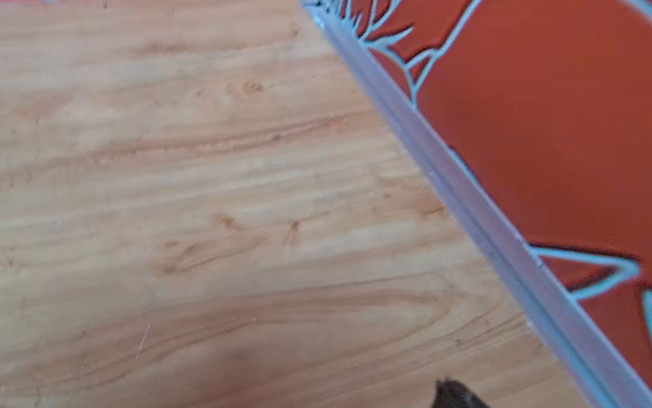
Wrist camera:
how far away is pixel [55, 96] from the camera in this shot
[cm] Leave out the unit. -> 29.0
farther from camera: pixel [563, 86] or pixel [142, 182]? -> pixel [563, 86]
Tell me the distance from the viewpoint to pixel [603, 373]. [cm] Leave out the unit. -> 33.7
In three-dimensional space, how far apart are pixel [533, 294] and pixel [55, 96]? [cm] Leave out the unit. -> 36.2
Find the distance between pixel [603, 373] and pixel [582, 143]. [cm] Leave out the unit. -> 13.1
